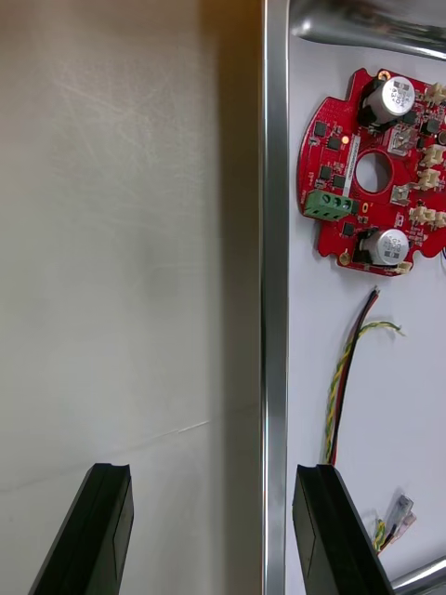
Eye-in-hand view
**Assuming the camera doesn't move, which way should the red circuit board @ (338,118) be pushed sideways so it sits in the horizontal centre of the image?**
left

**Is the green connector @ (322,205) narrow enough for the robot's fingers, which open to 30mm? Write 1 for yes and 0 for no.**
1

